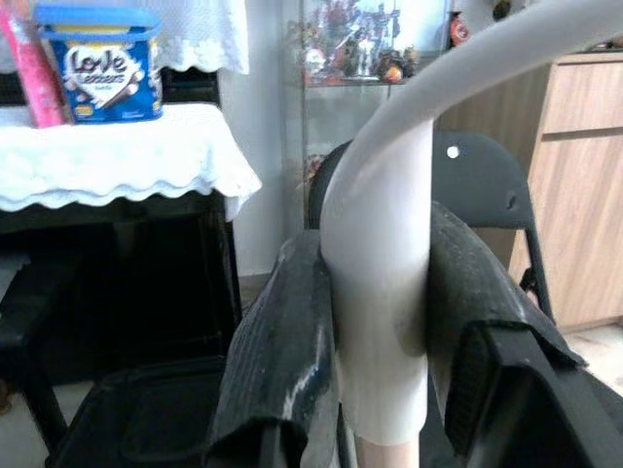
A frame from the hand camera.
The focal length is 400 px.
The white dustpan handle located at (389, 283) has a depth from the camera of 7 cm.
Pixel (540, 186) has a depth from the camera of 95 cm.
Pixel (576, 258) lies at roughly 108 cm from the camera.
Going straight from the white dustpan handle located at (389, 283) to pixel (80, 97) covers 69 cm.
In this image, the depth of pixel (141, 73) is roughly 62 cm.
